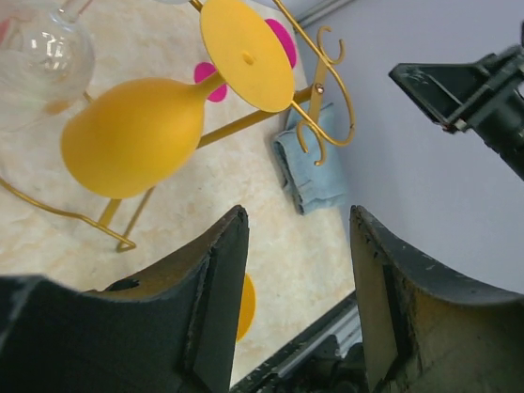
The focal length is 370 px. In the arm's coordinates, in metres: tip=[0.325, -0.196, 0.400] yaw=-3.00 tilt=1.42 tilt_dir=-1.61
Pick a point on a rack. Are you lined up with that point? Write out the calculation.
Rack: pixel (316, 97)
Where the gripper would land if lowered straight down: (19, 294)
Gap right in the picture ≈ 0.077 m
Gap up in the picture ≈ 0.129 m
Picture right, in the arm's axes = (cos(yaw), sin(yaw)) = (cos(-3.00), sin(-3.00)) = (-0.990, -0.141)
Picture up, in the arm's axes = (-sin(yaw), cos(yaw)) = (0.141, -0.990)
Move = gap right * picture right + gap up * picture up = 0.077 * (-0.990, -0.141) + 0.129 * (0.141, -0.990) = (-0.058, -0.139) m
New position = tip + move = (0.325, -0.196) + (-0.058, -0.139) = (0.267, -0.335) m
Distance to move = sqrt((-0.058)^2 + (-0.139)^2) = 0.151 m
Lined up (within 0.02 m)? 0.151 >= 0.02, so no
